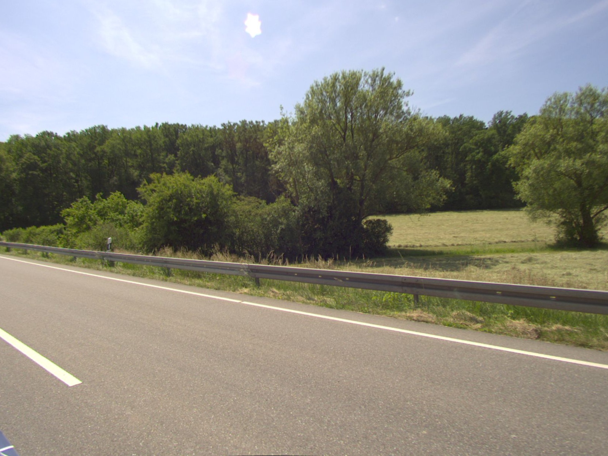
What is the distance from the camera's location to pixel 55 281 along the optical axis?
36.9ft

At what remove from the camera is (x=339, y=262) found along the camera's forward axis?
2884 centimetres

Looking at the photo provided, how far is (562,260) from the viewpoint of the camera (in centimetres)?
2364

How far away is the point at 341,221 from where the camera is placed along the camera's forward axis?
28515 mm

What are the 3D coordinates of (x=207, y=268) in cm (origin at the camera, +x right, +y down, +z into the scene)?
(-267, 110, 1032)

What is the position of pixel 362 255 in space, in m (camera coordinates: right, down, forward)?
(4.54, 2.10, 30.16)

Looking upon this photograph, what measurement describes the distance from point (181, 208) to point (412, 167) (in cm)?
1664

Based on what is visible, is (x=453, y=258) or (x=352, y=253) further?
(x=352, y=253)

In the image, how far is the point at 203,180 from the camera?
90.0 feet

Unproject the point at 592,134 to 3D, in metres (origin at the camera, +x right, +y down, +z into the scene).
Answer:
(23.19, -7.36, 32.48)

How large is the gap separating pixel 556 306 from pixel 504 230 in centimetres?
5336

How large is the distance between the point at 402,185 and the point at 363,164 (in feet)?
18.7

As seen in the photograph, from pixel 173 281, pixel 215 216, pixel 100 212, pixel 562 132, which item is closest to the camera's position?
pixel 173 281

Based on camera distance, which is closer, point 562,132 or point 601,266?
point 601,266

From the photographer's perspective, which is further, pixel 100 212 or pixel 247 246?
pixel 100 212

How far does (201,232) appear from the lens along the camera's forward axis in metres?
25.2

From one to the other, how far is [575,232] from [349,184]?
736 inches

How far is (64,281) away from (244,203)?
59.6 feet

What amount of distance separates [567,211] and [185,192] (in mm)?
29589

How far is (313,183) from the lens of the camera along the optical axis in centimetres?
2863

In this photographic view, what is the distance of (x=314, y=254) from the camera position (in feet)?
96.5

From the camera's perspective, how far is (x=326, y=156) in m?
32.7

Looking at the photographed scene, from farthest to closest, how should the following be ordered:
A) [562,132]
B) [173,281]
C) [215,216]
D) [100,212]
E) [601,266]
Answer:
[100,212] → [562,132] → [215,216] → [601,266] → [173,281]
